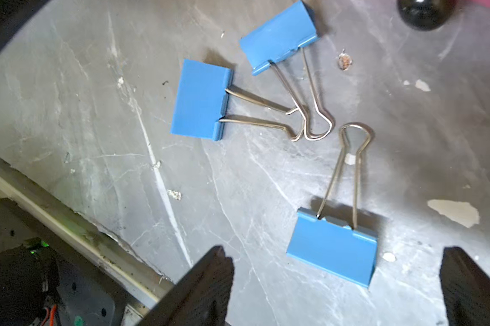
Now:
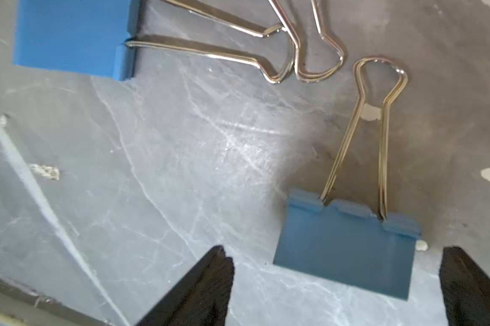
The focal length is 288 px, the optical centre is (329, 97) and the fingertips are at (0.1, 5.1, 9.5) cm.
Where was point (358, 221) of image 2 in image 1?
[338, 230]
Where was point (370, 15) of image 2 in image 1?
[348, 98]
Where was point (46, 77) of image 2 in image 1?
[180, 140]
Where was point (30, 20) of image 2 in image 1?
[179, 110]
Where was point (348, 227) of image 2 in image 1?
[332, 235]
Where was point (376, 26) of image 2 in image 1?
[352, 104]
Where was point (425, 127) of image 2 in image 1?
[386, 169]
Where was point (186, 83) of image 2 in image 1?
[248, 142]
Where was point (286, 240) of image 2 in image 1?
[293, 243]
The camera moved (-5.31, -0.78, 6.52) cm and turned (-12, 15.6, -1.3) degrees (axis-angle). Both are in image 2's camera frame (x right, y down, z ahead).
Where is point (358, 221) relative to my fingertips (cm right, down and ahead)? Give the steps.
In image 1: (338, 230)
Lens distortion: small
Without the rotation = (338, 230) rotated by (12, -15.6, 1.3) degrees = (258, 164)
Shift in x = 258 − 358 = -100 px
Pixels from centre = 258 − 329 = -71 px
Depth = (focal length × move right − pixels from centre × move ahead) / shift = (288 × (-5.31) − (-71) × 6.52) / (-100) = (-1529.28 − (-462.92)) / (-100) = -1066.36 / (-100) = 10.7 cm
Right of the camera ≈ 1.1 cm
Down from the camera ≈ 4.3 cm
Offset = (right, down, depth) − fingertips = (1.1, 4.3, 10.7) − (0.1, 5.1, 9.5) = (1.0, -0.8, 1.2) cm
Would closing now pinch that exact spot? maybe
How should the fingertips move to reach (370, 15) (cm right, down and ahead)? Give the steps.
In image 1: (348, 98)
Lens distortion: small
Without the rotation = (348, 98) rotated by (12, -15.6, 1.3) degrees = (269, 35)
Shift in x = 269 − 370 = -101 px
Pixels from centre = 269 − 329 = -60 px
Depth = (focal length × move right − pixels from centre × move ahead) / shift = (288 × (-5.31) − (-60) × 6.52) / (-101) = (-1529.28 − (-391.2)) / (-101) = -1138.08 / (-101) = 11.3 cm
Right of the camera ≈ 1.6 cm
Down from the camera ≈ -3.0 cm
Offset = (right, down, depth) − fingertips = (1.6, -3.0, 11.3) − (0.1, 5.1, 9.5) = (1.5, -8.1, 1.8) cm
Would closing now pinch that exact spot? no
